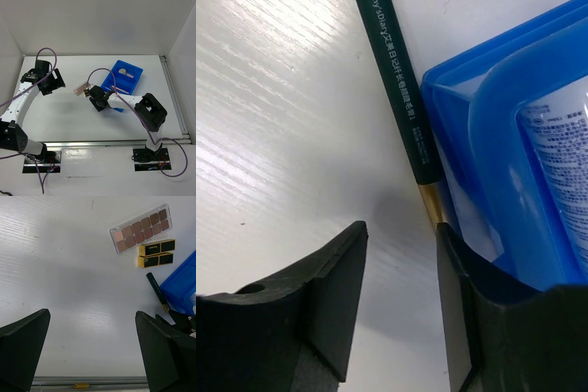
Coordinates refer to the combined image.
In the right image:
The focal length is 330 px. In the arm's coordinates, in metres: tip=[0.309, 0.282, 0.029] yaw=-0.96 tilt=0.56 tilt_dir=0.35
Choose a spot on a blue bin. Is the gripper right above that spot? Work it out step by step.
Blue bin: pixel (490, 131)
Spot straight below the gripper: (396, 215)
Offset right in the picture ≈ 0.013 m
Offset up in the picture ≈ 0.055 m
Picture right, in the arm's axes = (cos(yaw), sin(yaw)) = (cos(-0.96), sin(-0.96)) = (0.574, -0.819)
Picture up, in the arm's axes = (-sin(yaw), cos(yaw)) = (0.819, 0.574)
Move = offset right × picture right + offset up × picture up = 0.013 × (0.574, -0.819) + 0.055 × (0.819, 0.574) = (0.053, 0.021) m
Goal = tip + move = (0.309, 0.282) + (0.053, 0.021) = (0.362, 0.303) m
Distance to move = √(0.053² + 0.021²) = 0.057 m
Lined up (within 0.02 m)? 0.057 ≥ 0.02, so no
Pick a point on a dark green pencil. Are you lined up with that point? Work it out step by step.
Dark green pencil: pixel (404, 97)
Spot straight below the gripper: (396, 215)
Offset right in the picture ≈ 0.004 m
Offset up in the picture ≈ 0.057 m
Picture right, in the arm's axes = (cos(yaw), sin(yaw)) = (cos(-0.96), sin(-0.96)) = (0.574, -0.819)
Picture up, in the arm's axes = (-sin(yaw), cos(yaw)) = (0.819, 0.574)
Move = offset right × picture right + offset up × picture up = 0.004 × (0.574, -0.819) + 0.057 × (0.819, 0.574) = (0.049, 0.029) m
Goal = tip + move = (0.309, 0.282) + (0.049, 0.029) = (0.358, 0.311) m
Distance to move = √(0.049² + 0.029²) = 0.057 m
Lined up (within 0.02 m)? 0.057 ≥ 0.02, so no
